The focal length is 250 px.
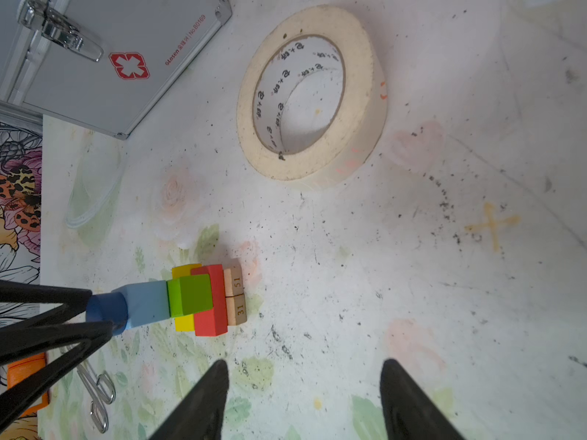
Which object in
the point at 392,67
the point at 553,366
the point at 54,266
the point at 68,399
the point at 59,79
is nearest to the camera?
the point at 553,366

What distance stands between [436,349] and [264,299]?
0.142 meters

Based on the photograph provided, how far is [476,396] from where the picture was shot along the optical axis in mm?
135

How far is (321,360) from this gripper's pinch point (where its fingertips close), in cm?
11.4

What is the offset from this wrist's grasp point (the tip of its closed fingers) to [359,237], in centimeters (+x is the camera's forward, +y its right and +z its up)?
(9.2, 4.6, 4.2)

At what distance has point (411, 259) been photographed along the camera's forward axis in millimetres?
162

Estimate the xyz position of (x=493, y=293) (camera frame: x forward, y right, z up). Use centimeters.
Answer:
(13.6, 11.7, -4.0)

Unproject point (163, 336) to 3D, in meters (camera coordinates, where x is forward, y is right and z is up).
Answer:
(0.312, -0.163, -0.137)

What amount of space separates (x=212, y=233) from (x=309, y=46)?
0.189m

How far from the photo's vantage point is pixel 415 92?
0.171 metres

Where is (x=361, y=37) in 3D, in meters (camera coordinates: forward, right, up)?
(0.157, 0.043, 0.106)

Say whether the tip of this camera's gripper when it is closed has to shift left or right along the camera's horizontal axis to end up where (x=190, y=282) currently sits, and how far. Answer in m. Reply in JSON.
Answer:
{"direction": "left", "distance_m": 0.090}

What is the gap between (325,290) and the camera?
195 millimetres

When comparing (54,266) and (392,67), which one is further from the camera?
(54,266)

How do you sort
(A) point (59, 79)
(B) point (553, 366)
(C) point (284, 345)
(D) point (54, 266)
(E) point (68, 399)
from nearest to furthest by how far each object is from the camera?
(B) point (553, 366)
(C) point (284, 345)
(A) point (59, 79)
(E) point (68, 399)
(D) point (54, 266)

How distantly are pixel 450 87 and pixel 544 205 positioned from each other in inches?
3.39

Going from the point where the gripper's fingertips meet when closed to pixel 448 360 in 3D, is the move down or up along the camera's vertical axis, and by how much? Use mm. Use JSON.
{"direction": "down", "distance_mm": 26}

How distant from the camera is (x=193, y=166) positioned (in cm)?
30.4

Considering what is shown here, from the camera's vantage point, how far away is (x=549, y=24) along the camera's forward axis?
0.444ft

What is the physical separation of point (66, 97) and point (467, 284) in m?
0.451

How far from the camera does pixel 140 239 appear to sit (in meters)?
0.360

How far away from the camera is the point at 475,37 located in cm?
15.4

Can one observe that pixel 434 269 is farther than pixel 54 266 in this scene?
No

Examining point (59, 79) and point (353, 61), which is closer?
point (353, 61)

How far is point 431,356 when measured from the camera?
150 millimetres

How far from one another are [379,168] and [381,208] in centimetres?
2.7

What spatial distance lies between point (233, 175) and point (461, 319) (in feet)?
0.747
